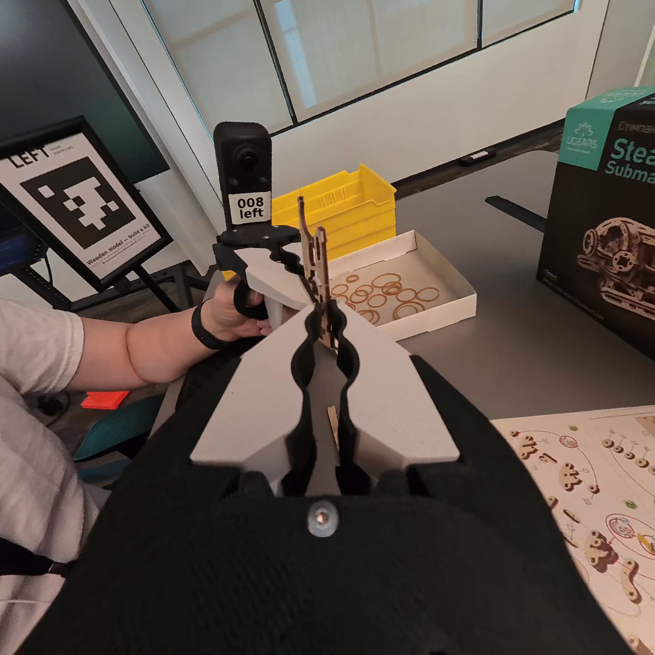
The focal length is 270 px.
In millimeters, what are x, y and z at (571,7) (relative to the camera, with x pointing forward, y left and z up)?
(2074, -1839, 2414)

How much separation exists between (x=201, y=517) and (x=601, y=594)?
21.5 cm

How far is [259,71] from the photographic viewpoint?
6.924 ft

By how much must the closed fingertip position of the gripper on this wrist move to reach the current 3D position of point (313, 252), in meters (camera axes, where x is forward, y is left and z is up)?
(0.006, 0.007, 0.030)

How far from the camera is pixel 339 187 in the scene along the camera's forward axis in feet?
1.839

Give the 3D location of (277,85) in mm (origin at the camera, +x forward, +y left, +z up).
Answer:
(2172, 392, 1910)

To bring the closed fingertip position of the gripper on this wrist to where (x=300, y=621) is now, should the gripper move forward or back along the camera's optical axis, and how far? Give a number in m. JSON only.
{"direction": "back", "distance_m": 0.114}

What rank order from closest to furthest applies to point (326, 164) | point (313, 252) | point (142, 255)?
1. point (313, 252)
2. point (142, 255)
3. point (326, 164)

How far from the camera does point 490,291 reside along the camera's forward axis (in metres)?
0.339

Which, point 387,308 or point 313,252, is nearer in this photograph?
point 313,252

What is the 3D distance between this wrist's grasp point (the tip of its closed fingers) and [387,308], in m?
0.236

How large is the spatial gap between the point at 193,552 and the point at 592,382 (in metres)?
0.306

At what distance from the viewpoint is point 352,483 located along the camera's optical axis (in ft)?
0.763

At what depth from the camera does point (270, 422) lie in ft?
0.238

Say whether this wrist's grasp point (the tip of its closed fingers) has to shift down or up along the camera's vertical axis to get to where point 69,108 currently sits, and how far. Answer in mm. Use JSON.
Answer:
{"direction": "up", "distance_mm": 761}

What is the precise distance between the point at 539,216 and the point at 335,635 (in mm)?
533

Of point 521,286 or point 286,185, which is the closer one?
point 521,286

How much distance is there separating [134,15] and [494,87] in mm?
2702

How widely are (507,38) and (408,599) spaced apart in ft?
11.037

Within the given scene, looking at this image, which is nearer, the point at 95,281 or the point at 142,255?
the point at 95,281

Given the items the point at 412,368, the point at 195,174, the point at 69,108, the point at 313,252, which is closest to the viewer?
the point at 412,368

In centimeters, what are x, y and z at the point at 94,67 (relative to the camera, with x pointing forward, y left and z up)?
(92.6, 78.4, 87.8)

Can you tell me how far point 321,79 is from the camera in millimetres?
2183

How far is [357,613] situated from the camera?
4.0cm

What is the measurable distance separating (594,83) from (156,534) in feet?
12.480

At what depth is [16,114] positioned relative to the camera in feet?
3.145

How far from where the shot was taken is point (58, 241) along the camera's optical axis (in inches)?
24.03
